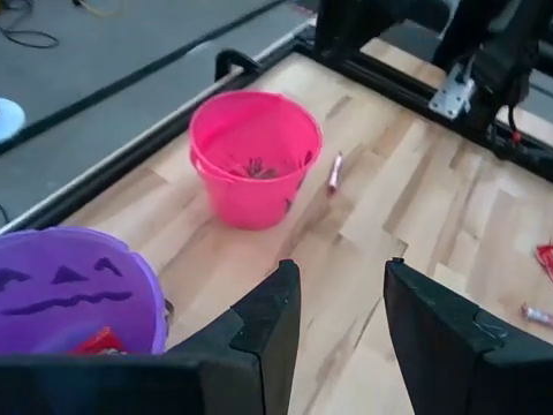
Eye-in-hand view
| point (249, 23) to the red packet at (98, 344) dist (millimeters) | 2449 |
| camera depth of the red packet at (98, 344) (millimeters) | 367 |
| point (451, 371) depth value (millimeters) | 63 |
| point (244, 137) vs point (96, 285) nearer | point (96, 285) |
